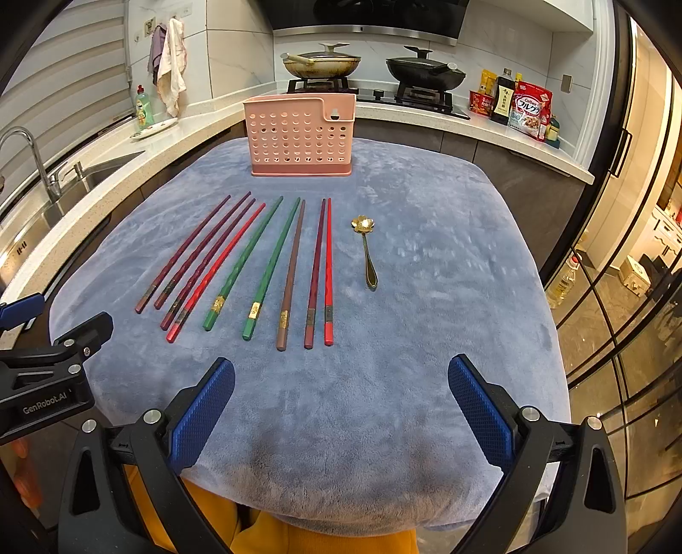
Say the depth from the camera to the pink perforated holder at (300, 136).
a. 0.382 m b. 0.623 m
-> a
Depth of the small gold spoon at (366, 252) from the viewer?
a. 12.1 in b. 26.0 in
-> a
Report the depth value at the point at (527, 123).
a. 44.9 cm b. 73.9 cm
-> b
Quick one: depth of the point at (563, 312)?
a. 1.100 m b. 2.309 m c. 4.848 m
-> a
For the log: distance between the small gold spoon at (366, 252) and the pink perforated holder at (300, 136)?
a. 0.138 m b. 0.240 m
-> b
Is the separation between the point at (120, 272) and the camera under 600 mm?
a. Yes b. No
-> a
